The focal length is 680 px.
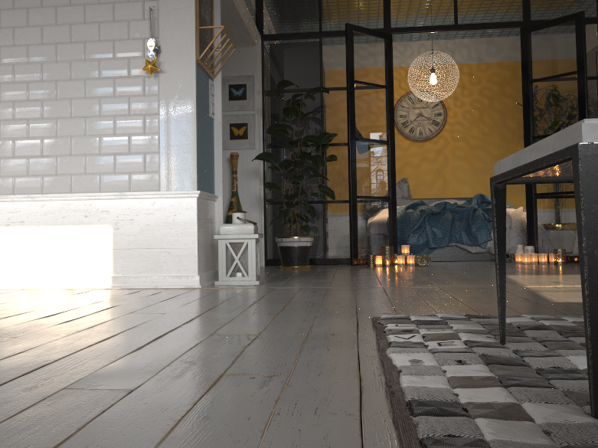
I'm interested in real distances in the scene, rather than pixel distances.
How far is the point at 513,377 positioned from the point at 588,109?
5.49m

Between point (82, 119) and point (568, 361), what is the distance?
340 centimetres

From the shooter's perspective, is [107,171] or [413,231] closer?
[107,171]

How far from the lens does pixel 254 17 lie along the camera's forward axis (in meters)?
6.86

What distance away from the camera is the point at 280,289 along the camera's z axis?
3.92 metres

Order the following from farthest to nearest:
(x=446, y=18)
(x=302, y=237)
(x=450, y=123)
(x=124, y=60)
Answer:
(x=450, y=123)
(x=446, y=18)
(x=302, y=237)
(x=124, y=60)

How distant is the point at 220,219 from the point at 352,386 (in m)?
3.35

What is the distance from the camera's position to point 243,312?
2.81 meters

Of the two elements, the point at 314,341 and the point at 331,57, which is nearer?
the point at 314,341

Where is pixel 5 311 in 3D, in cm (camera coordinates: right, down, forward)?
(-129, 38, 294)

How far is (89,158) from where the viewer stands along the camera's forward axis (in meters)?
4.18

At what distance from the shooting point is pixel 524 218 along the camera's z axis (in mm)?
7204

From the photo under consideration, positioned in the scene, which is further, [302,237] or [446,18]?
[446,18]

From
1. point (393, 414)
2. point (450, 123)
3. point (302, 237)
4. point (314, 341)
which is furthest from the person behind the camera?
point (450, 123)

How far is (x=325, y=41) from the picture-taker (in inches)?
271

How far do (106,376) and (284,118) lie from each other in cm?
555

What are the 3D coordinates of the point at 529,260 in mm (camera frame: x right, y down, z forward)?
(2139, 339, 6418)

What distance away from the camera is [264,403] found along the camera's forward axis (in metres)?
1.31

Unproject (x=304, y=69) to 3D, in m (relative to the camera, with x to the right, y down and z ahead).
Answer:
(0.05, -1.59, 6.91)

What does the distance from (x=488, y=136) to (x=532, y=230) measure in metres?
2.99

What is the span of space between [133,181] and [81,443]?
3.22 m

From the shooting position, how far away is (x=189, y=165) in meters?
4.13

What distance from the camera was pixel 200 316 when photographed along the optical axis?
272cm
